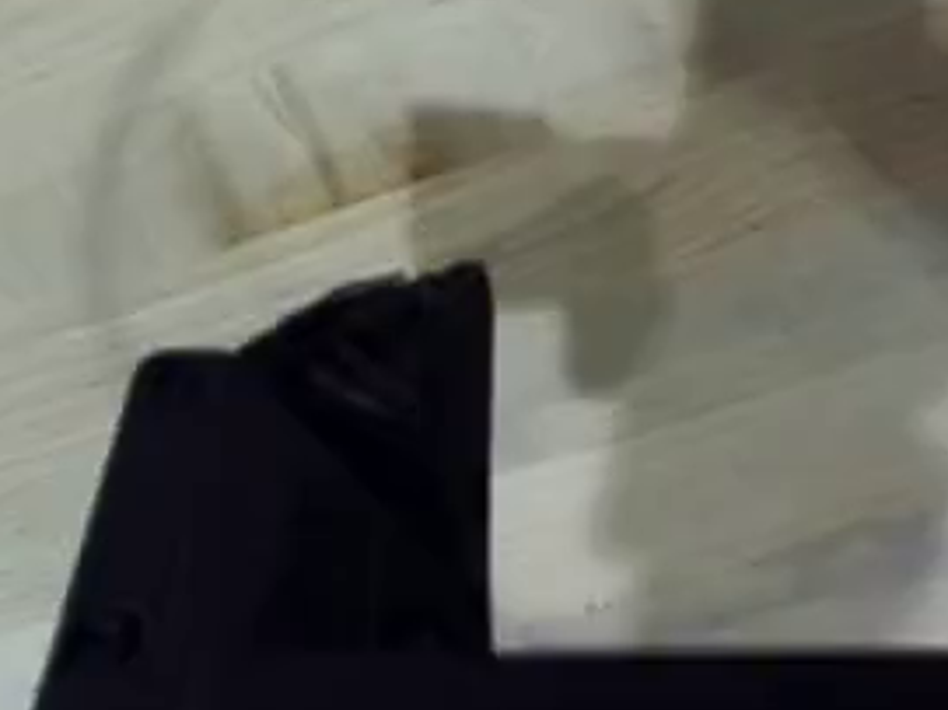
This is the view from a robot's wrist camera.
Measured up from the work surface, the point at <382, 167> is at 0.0 cm.
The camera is 36.5 cm above the work surface.
